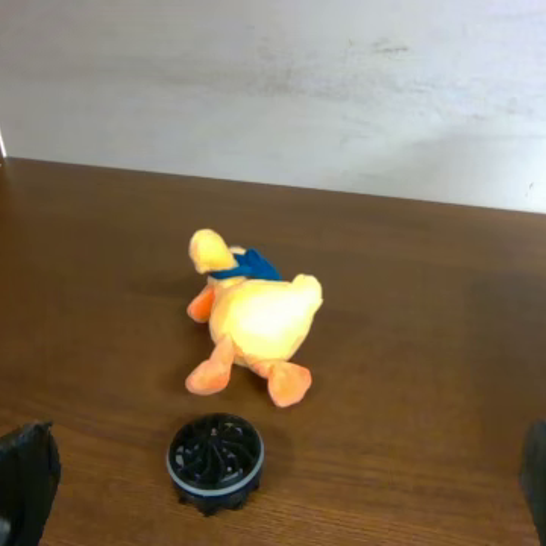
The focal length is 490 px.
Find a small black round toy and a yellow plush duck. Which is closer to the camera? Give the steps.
Small black round toy: at (216, 455), depth ≈ 25.9 cm
Yellow plush duck: at (255, 308), depth ≈ 32.3 cm
Depths: 25.9 < 32.3
Closer: small black round toy
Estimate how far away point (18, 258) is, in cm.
46.9
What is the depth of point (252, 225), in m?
0.535
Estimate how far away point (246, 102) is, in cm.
58.5
